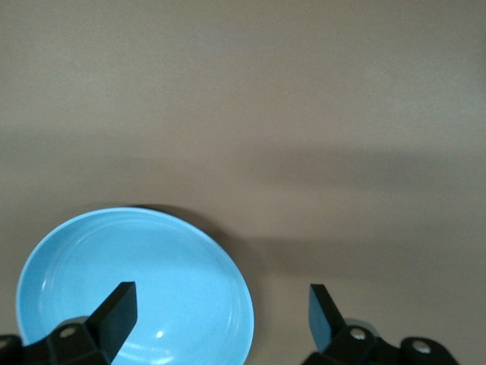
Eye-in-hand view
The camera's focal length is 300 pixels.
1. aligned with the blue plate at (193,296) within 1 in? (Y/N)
N.
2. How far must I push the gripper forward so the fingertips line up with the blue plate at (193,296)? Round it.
Around 9 cm.
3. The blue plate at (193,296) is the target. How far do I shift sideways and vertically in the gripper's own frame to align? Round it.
3 cm left, 5 cm down.
